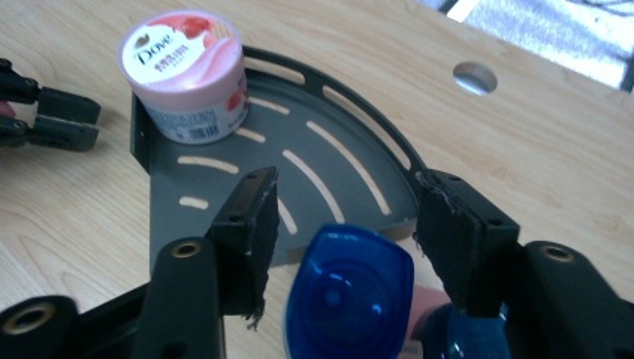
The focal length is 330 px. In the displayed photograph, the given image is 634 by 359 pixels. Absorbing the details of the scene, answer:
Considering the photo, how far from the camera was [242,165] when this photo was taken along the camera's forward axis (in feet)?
0.956

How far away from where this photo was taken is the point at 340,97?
33.0cm

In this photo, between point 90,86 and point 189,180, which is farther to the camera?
point 90,86

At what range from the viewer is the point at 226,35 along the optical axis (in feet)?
0.878

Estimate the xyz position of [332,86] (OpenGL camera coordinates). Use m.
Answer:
(0.016, 0.088, -0.303)

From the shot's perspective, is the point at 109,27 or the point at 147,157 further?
the point at 109,27

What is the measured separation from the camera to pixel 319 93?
320mm

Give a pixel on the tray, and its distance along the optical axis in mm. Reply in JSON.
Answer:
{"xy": [329, 175], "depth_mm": 291}

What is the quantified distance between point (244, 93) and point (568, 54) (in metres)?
1.586

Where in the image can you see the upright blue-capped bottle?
[349,296]

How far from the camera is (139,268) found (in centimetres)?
24.6

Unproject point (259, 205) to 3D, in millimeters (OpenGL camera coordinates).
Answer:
(-15, -7, -85)

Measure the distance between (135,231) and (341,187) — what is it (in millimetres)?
173

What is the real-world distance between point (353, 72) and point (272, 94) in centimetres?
9.4

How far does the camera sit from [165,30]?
0.873 feet

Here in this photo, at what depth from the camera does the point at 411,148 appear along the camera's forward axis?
261 millimetres

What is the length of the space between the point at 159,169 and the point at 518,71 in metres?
0.400

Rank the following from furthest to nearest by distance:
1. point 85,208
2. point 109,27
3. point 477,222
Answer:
point 109,27 > point 85,208 > point 477,222

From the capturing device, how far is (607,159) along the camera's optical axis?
321mm
